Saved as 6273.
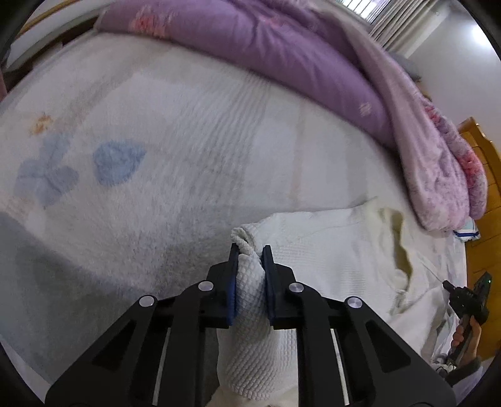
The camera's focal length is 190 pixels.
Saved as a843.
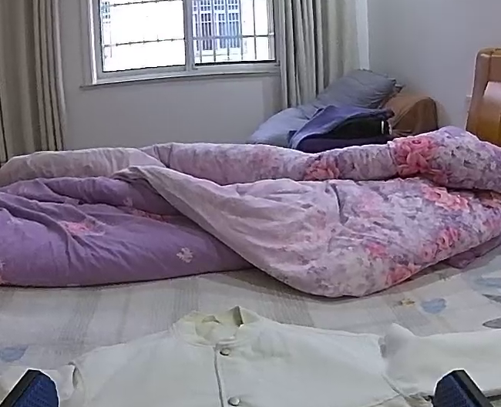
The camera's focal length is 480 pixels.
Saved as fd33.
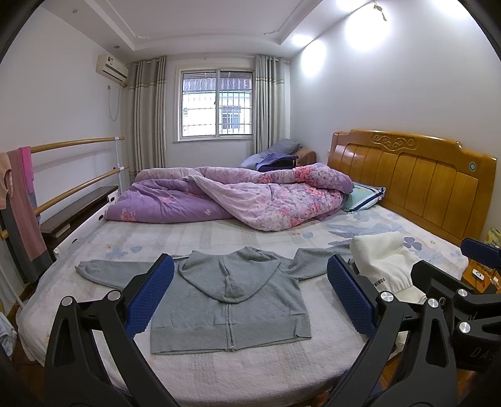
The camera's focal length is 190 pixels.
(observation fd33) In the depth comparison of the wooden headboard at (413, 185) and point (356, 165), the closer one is the wooden headboard at (413, 185).
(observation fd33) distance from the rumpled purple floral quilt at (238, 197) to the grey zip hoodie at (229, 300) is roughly 621 mm
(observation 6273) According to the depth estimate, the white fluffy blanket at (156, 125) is 175 mm from the camera.
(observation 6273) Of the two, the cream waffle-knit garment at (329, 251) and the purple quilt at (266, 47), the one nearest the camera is the cream waffle-knit garment.
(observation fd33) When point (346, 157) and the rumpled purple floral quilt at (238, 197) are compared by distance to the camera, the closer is the rumpled purple floral quilt at (238, 197).
